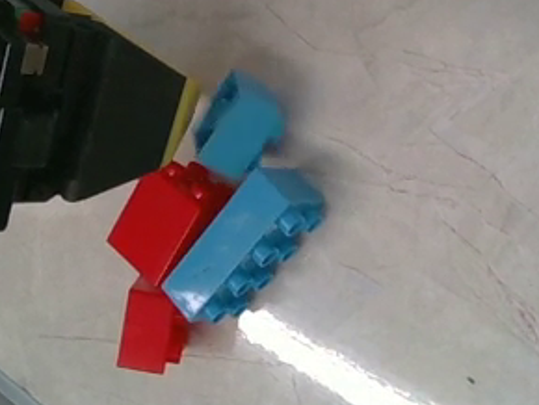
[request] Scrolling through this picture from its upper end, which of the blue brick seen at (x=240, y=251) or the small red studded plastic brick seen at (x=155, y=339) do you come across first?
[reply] The blue brick
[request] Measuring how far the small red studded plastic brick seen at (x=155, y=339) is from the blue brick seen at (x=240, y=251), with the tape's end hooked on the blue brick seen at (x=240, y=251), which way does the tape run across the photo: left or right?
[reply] Left
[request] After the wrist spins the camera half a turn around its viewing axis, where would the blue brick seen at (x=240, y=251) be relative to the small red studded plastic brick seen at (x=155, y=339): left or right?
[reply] Left
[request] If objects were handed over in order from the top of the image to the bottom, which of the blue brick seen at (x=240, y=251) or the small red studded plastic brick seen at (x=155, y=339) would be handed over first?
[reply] The blue brick
